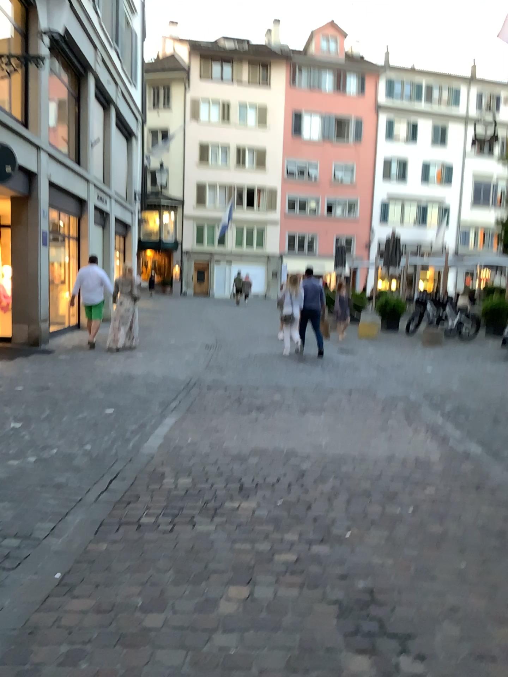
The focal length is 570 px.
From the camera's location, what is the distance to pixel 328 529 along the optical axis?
10.2ft

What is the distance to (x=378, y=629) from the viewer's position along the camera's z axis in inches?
87.4

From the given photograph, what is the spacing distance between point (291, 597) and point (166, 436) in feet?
8.90

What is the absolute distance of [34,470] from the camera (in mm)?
4027

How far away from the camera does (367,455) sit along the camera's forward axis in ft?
14.1

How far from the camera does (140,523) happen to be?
3205mm

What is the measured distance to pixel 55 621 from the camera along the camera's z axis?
227 centimetres

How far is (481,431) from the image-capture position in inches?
185

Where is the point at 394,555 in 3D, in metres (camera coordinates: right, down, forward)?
(0.71, 1.13, 2.84)

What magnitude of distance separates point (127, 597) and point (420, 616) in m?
1.24

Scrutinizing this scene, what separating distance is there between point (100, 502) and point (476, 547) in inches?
86.8

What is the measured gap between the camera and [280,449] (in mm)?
4543

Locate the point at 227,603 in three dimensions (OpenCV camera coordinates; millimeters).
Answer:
(-108, 1155, 2400)

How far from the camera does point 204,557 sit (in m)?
2.80

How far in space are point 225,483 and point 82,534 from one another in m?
1.05

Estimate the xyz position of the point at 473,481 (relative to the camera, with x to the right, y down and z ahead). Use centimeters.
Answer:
(148, 101, 380)
